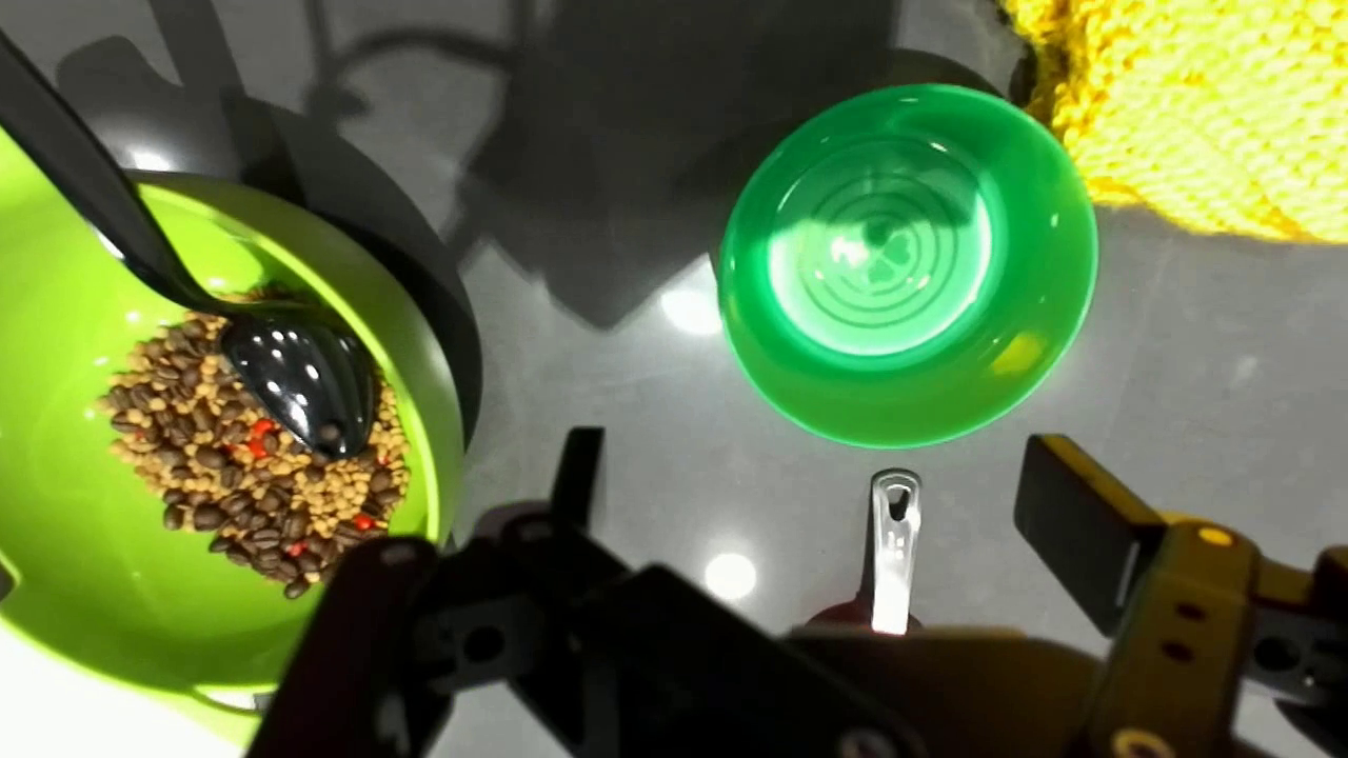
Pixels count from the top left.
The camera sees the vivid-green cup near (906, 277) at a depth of 29.3 cm.
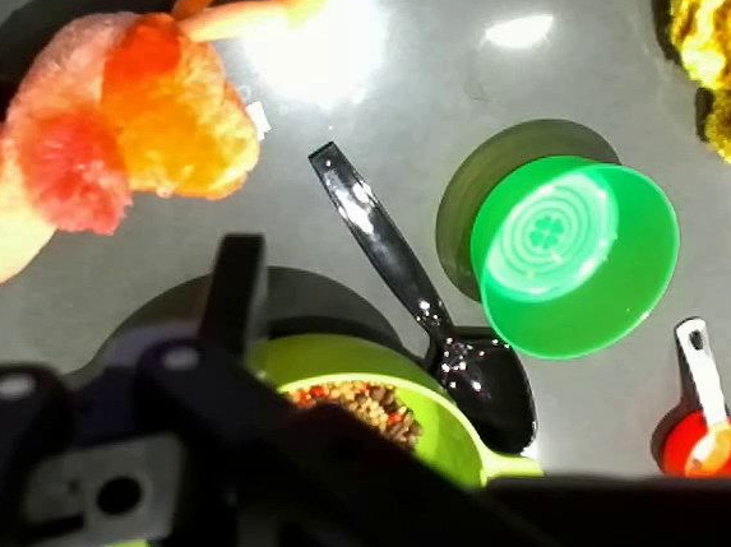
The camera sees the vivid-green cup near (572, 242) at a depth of 56.5 cm.
